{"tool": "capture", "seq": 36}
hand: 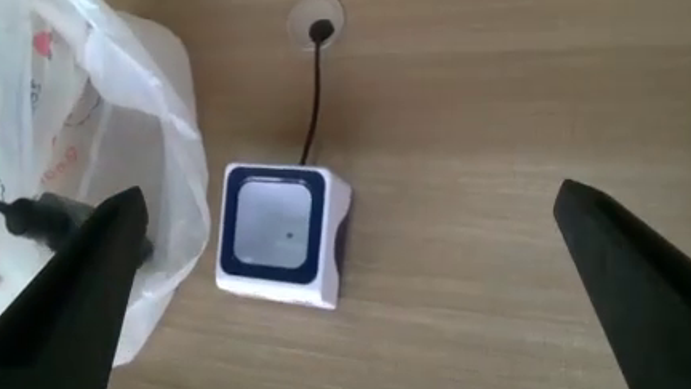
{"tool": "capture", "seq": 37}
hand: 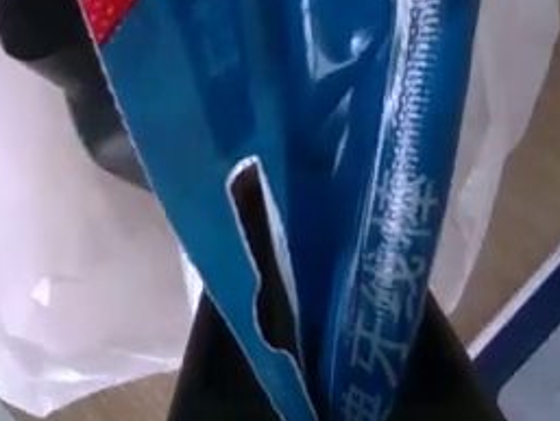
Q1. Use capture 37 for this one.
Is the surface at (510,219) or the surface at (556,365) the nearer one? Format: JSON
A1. {"answer": "surface at (556,365)"}

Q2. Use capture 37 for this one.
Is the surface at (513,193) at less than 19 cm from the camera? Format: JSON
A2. {"answer": false}

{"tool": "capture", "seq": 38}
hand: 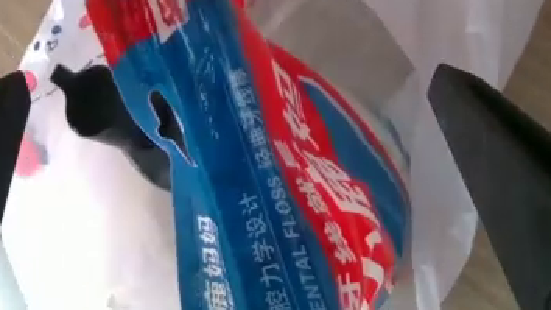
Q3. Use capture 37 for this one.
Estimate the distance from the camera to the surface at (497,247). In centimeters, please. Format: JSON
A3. {"answer_cm": 25.7}

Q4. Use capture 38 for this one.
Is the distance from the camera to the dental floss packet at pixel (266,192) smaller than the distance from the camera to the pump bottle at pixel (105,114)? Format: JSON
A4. {"answer": true}

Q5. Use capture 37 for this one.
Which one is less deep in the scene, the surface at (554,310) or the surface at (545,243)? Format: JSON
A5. {"answer": "surface at (554,310)"}

